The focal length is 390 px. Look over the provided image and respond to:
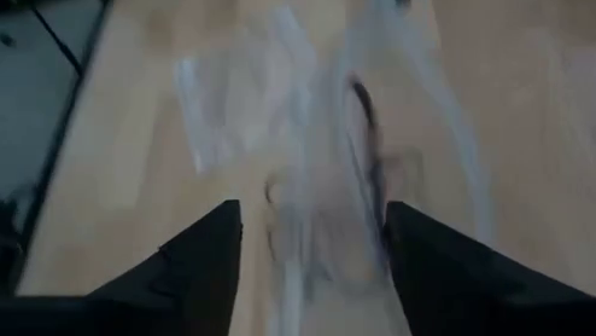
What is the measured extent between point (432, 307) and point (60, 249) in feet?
1.290

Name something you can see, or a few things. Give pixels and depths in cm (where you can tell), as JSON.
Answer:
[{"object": "wooden table", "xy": [149, 174], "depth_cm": 38.5}, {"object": "dark rubber band", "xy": [372, 125]}, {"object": "clear plastic bag", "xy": [357, 150]}]

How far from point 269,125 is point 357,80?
9.4 centimetres

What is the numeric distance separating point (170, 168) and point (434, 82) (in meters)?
0.260

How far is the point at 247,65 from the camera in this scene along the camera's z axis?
0.416m

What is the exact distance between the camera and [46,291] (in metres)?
0.354

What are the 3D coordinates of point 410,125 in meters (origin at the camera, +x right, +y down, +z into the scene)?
(0.095, -0.037, 0.340)

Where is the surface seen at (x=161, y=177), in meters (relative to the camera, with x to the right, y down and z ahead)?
(-0.136, 0.009, 0.381)

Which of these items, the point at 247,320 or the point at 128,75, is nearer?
the point at 247,320

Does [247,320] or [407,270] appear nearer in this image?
[407,270]

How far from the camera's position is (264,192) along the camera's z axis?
34.5cm

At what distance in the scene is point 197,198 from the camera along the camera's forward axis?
359 mm

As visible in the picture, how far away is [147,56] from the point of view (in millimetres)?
465

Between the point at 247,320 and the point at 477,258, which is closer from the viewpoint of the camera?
the point at 477,258

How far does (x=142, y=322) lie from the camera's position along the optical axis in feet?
0.150

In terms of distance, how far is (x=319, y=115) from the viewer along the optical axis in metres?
0.367

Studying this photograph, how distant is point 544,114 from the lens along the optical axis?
31.7cm

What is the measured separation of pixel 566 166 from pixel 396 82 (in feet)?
0.477
